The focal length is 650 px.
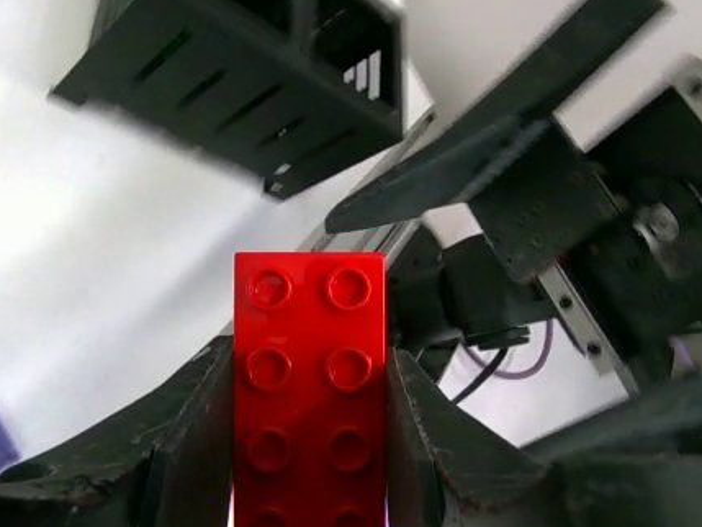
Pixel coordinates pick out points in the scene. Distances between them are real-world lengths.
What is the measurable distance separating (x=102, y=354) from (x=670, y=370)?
302mm

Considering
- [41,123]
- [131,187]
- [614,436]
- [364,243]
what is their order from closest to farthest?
1. [614,436]
2. [41,123]
3. [131,187]
4. [364,243]

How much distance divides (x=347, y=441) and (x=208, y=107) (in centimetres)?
34.9

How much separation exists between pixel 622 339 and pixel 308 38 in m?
0.250

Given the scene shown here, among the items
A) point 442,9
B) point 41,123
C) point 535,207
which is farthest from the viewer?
point 442,9

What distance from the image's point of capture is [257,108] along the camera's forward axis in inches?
15.83

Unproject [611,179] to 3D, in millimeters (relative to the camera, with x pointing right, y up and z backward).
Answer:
(93, 30, -232)

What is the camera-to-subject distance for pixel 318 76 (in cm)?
38.0

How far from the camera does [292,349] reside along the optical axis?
13.1 cm

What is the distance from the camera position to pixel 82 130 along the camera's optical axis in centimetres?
40.6

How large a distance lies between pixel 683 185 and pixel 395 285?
35.9cm

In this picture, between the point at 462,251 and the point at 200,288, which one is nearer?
the point at 200,288

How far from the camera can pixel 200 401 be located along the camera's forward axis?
97mm

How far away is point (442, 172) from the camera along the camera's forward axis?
0.220m

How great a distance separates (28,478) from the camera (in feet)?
0.105

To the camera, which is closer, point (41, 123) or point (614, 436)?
point (614, 436)

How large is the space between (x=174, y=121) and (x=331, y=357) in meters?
0.326

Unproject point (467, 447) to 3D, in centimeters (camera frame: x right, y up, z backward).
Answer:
(1.6, -2.5, -8.8)

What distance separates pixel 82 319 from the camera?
14.68 inches

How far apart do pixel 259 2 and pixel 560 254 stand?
274 millimetres

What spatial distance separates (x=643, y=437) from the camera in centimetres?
18.1

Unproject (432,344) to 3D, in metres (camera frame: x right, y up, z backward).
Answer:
(0.074, -0.074, -0.583)
